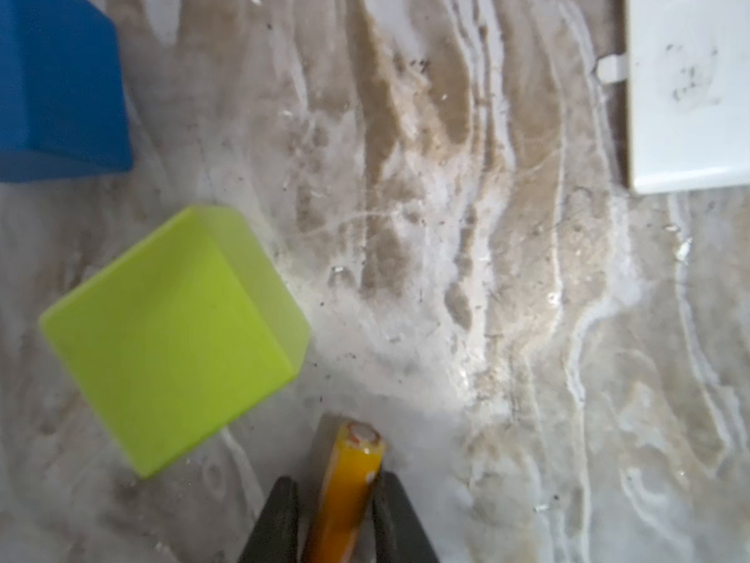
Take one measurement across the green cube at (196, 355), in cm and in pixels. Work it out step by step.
True size ≈ 2.9 cm
Endpoints: (126, 252), (238, 416)
Size in the image = sqrt((238 - 126)^2 + (416 - 252)^2) = 199 px
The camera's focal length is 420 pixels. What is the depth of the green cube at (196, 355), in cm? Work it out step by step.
Distance from the camera = focal length * true size / size in the image = 420 * 2.9 / 199 = 6.1 cm
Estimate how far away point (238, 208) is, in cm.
9.3
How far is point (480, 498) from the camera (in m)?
0.10
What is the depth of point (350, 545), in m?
0.09
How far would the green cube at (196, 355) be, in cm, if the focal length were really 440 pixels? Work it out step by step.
Distance from the camera = focal length * true size / size in the image = 440 * 2.9 / 199 = 6.4 cm
